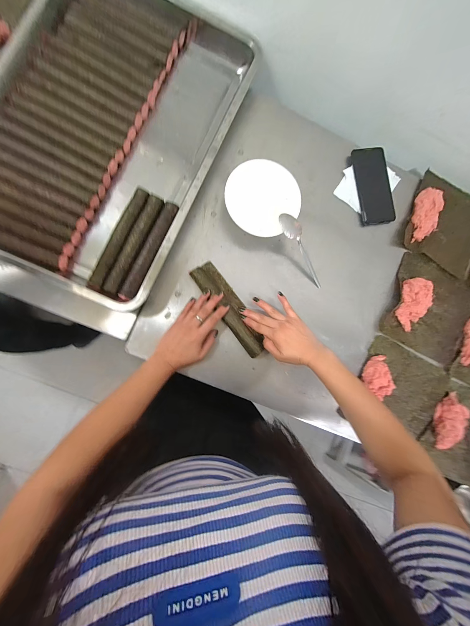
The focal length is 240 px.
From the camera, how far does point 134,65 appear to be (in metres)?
0.453

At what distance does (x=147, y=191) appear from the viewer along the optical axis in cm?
44.6

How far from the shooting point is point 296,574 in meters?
0.151

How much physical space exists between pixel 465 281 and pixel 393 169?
301mm

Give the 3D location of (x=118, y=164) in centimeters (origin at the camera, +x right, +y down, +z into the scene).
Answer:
(-22.0, -28.2, 45.6)

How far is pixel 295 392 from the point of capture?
19.30 inches

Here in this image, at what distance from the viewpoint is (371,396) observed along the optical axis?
37.1 centimetres

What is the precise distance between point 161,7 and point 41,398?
1386 millimetres

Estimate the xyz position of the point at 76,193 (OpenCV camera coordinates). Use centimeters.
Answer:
(-28.3, -21.3, 42.9)

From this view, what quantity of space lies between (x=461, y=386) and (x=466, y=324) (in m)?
0.138

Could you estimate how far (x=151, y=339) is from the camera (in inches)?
18.16

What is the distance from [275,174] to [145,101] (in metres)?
0.281

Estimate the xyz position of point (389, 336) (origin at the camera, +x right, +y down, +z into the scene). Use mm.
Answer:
(335, 50, 522)

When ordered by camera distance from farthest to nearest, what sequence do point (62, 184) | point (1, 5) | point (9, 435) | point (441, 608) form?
1. point (9, 435)
2. point (1, 5)
3. point (62, 184)
4. point (441, 608)

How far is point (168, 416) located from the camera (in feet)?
1.921

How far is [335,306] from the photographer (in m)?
0.514

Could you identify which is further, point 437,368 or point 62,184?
point 437,368

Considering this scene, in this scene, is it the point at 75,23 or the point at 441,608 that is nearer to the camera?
the point at 441,608

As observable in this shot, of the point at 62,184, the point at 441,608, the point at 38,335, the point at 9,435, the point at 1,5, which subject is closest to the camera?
the point at 441,608

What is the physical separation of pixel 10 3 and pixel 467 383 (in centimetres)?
125.4

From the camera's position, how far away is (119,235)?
0.436 m

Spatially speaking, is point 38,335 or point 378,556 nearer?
point 378,556

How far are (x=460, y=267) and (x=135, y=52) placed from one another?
80.1 centimetres
